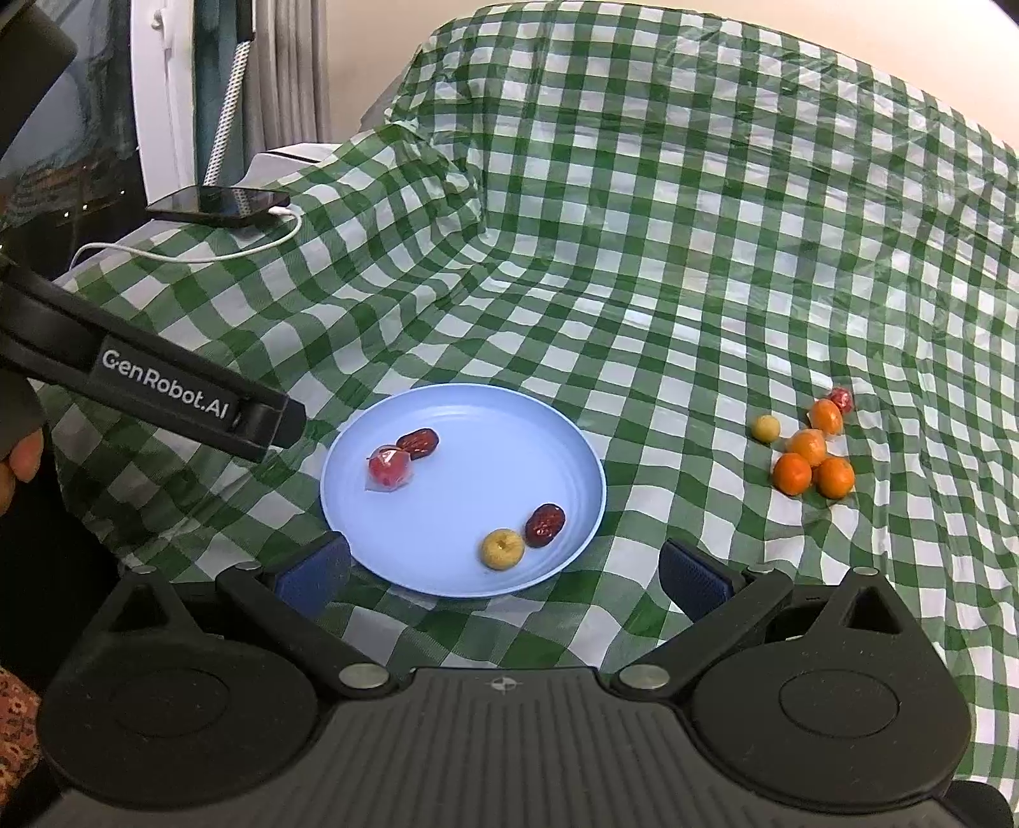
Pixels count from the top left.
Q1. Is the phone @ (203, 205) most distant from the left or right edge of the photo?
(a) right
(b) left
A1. a

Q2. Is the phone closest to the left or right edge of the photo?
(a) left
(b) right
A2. a

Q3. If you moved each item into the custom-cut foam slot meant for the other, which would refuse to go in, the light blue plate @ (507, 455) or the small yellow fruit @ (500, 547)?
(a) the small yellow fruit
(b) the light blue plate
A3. b

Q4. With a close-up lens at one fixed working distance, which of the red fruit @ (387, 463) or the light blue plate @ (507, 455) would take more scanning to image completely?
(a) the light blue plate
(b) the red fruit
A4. a

